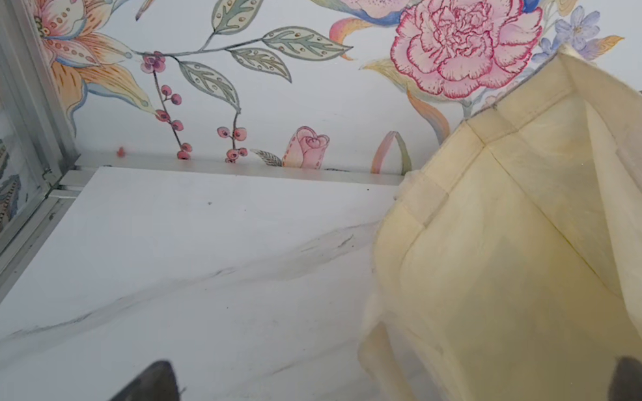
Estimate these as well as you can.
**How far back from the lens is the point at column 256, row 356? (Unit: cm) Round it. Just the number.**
37

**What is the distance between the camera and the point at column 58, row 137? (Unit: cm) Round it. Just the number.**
52

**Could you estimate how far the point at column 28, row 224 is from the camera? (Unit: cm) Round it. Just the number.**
49

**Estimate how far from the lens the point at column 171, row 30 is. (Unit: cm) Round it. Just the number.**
44

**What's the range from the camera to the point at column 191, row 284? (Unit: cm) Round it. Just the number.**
41

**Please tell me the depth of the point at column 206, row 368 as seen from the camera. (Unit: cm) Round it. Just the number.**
36

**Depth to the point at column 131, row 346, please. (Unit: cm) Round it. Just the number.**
38

